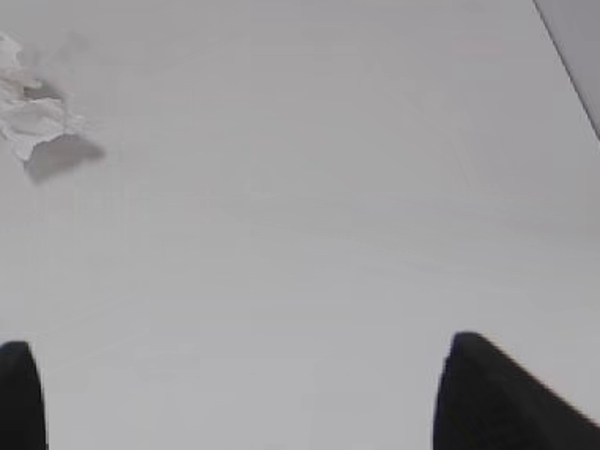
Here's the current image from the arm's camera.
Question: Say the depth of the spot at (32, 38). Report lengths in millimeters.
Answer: 488 mm

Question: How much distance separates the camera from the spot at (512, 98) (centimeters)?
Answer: 50 cm

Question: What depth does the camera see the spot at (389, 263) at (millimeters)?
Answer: 412 mm

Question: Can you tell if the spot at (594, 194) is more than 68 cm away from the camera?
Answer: No

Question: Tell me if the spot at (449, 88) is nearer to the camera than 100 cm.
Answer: Yes

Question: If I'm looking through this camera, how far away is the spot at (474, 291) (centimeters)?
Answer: 41 cm

